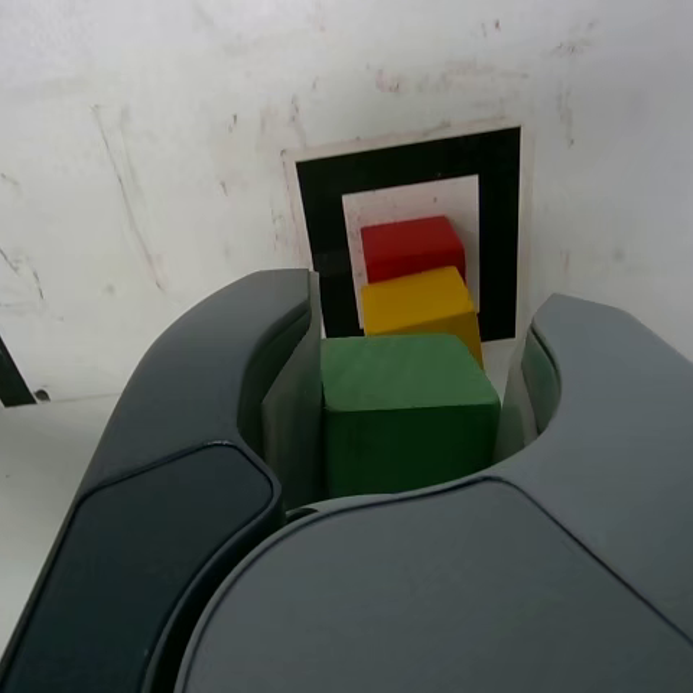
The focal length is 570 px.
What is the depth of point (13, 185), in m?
0.256
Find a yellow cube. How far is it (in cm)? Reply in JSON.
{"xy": [429, 302], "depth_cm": 21.5}
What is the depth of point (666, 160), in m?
0.241
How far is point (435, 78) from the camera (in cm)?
22.7
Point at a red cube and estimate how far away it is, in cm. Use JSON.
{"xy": [400, 249], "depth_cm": 23.8}
